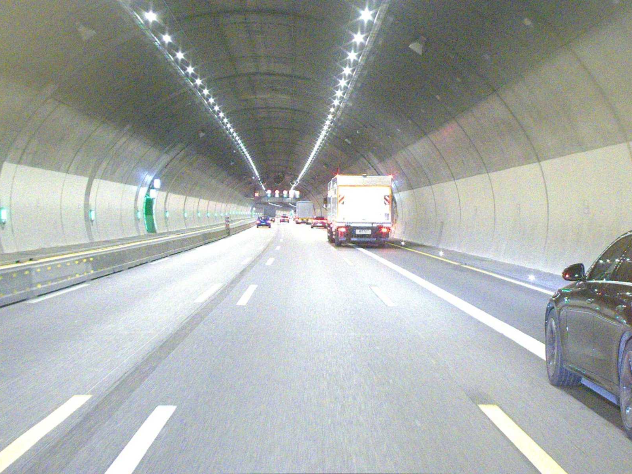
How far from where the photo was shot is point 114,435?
936 cm

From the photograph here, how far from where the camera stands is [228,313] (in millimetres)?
20030

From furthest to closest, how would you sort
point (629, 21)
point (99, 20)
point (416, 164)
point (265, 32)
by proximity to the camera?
point (416, 164) → point (265, 32) → point (99, 20) → point (629, 21)

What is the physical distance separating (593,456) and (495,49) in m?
26.2

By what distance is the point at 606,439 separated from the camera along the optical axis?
949 cm

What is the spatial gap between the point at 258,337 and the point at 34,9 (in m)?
19.4

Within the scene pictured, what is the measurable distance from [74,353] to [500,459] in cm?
732

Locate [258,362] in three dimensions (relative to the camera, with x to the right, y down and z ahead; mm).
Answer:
(-591, 1282, 13902)

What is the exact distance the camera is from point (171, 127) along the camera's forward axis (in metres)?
73.9

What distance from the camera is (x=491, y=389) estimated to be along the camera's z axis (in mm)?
11809

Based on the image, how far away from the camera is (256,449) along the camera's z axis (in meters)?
8.77

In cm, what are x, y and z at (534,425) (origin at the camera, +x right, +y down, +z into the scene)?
(159, 136, 983)

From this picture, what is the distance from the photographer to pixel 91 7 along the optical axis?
36792 mm

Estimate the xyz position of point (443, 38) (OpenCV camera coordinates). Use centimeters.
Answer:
(357, -554, 3794)

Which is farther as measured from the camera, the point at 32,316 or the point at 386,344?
the point at 32,316

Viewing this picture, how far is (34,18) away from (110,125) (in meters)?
23.0

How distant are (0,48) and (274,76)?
3191 cm

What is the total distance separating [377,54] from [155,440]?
38937 millimetres

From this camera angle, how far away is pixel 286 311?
2085 cm

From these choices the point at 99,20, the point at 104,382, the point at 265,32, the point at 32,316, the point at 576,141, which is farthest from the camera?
the point at 265,32

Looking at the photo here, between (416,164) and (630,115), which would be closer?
(630,115)

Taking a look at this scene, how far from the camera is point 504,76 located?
36.0 metres

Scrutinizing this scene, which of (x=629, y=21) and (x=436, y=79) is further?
(x=436, y=79)
